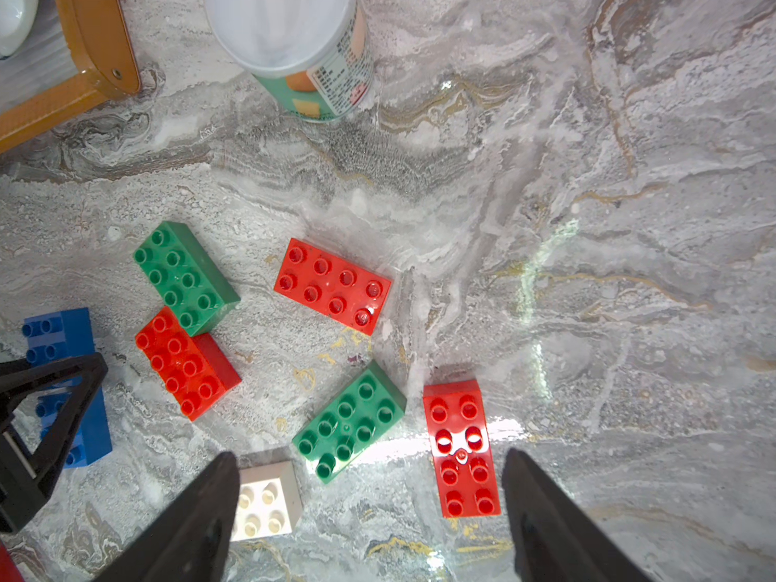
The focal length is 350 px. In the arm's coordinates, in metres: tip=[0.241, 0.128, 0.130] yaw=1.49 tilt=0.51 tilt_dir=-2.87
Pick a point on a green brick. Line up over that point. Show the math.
Green brick: pixel (365, 410)
Going straight down, the gripper lands at: (406, 364)
Gap right in the picture ≈ -0.021 m
Gap up in the picture ≈ -0.022 m
Picture right, in the arm's axes = (cos(yaw), sin(yaw)) = (cos(1.49), sin(1.49)) = (0.081, 0.997)
Picture up, in the arm's axes = (-sin(yaw), cos(yaw)) = (-0.997, 0.081)
Move = gap right × picture right + gap up × picture up = -0.021 × (0.081, 0.997) + (-0.022) × (-0.997, 0.081) = (0.020, -0.023) m
New position = tip + move = (0.241, 0.128) + (0.020, -0.023) = (0.261, 0.105) m
Length of the move = √(0.020² + (-0.023)²) = 0.030 m
Lined up to begin with (within 0.02 m)? 0.030 ≥ 0.02, so no
